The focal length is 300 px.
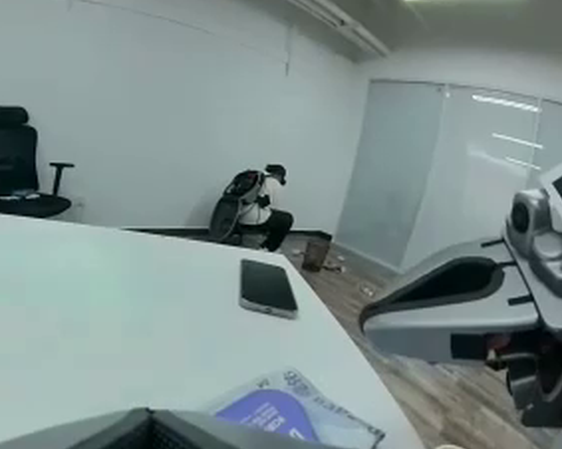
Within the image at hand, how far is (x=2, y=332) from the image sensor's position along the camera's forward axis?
17.2cm

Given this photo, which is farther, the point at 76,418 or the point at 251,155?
the point at 251,155

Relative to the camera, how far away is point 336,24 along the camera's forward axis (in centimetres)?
359.0

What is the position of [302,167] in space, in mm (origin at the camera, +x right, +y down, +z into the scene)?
(299, -743, 4196)

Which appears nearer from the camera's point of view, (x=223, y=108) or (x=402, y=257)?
(x=223, y=108)

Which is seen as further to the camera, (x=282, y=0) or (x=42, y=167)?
(x=282, y=0)

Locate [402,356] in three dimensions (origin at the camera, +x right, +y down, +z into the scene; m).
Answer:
(0.083, 0.081, 0.194)

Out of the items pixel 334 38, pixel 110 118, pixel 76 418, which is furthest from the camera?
pixel 334 38

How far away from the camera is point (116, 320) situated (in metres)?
0.254

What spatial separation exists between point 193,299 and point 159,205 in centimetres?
277.1

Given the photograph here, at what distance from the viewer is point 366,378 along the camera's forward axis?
29.9cm

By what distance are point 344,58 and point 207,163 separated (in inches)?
105.82

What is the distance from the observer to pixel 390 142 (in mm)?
4384

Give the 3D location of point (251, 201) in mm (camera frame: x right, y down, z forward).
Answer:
(-294, -236, 3151)

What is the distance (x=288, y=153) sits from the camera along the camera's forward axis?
396.0 cm

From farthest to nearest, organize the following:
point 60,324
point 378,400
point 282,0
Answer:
point 282,0 > point 378,400 > point 60,324

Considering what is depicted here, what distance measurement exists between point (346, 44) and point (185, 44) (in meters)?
2.618

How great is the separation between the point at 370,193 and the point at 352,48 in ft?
6.860

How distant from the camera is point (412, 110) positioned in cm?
417.8

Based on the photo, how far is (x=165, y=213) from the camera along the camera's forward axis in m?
2.963

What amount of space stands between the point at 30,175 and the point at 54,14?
54.04 inches

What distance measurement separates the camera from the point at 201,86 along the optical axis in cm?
287.0

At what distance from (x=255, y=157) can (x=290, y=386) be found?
3.503 metres
